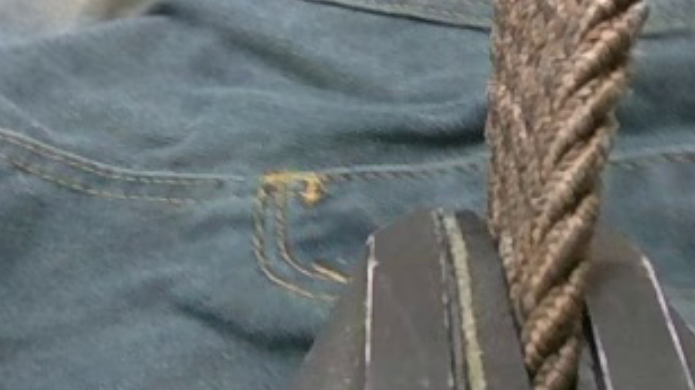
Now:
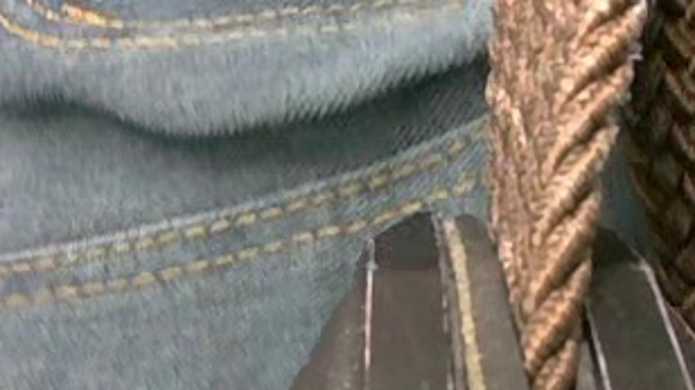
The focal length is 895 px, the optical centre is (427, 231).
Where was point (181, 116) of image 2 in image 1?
hidden
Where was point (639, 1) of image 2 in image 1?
on the gripper
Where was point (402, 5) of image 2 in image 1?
hidden
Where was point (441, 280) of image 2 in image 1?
on the gripper
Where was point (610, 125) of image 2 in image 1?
on the gripper
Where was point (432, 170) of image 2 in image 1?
out of view
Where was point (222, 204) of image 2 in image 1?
out of view
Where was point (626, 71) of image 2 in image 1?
on the gripper
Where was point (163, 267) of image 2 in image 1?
out of view
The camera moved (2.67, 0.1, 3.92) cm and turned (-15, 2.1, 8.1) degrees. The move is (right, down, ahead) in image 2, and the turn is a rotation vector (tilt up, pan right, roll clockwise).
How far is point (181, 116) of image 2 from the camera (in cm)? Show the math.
Same point in image 1: hidden, so can't triangulate
Estimated depth ≈ 14.8 cm
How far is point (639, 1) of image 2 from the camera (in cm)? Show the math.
Same point in image 1: it moves with the camera, so can't triangulate
Estimated depth ≈ 7.2 cm
